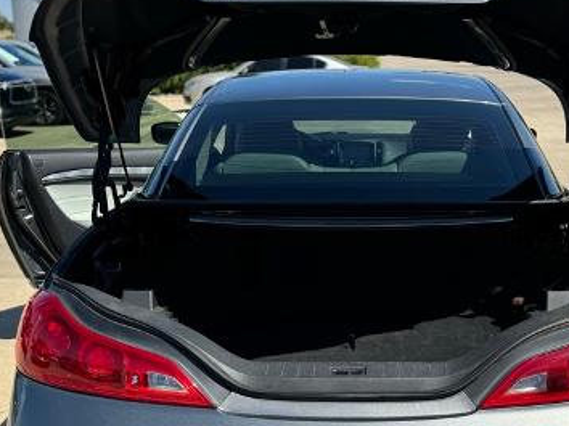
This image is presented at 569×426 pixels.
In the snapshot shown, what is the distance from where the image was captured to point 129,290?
105 inches

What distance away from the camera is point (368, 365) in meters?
2.04

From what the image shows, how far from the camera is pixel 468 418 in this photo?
177cm

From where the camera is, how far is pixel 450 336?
8.13 ft

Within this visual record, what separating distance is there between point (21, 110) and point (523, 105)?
17934 millimetres

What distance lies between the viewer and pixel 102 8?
252 centimetres

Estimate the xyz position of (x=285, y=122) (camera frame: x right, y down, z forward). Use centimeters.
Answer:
(1, -37, 336)

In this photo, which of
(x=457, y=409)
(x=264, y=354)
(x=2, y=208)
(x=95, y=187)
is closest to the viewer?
(x=457, y=409)

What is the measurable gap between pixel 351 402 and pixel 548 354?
49 cm

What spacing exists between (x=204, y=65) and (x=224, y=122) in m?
0.24

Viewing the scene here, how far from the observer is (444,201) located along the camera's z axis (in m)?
2.87

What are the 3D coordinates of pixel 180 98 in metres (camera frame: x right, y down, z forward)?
(-2.76, -3.05, 22.05)

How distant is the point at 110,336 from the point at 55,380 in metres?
0.18

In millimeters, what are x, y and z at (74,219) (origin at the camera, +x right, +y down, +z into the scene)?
(-1148, 41, 4512)

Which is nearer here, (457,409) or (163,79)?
(457,409)

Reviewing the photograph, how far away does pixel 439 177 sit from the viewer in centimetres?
307

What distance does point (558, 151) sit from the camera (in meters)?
12.0

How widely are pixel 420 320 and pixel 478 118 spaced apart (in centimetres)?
108

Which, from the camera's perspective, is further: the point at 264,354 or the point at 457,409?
the point at 264,354

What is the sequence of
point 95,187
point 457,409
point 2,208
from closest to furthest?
point 457,409, point 95,187, point 2,208

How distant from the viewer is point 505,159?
10.2 feet

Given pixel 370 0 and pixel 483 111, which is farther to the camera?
pixel 483 111

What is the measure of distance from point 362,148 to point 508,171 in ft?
2.26
